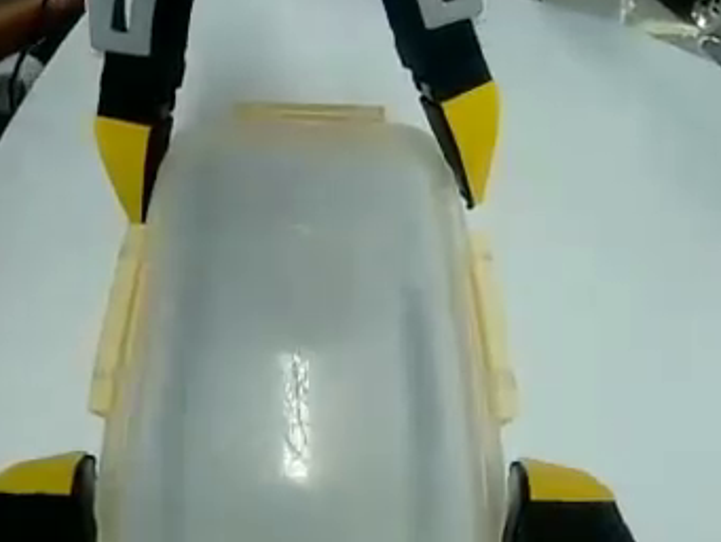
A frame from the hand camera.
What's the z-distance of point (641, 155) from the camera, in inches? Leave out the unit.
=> 12.2
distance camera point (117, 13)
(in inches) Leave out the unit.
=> 4.2
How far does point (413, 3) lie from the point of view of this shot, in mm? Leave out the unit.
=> 115
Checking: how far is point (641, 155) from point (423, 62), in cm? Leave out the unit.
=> 28.5
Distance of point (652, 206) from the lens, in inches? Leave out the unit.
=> 11.0
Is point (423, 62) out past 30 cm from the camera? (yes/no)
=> No.
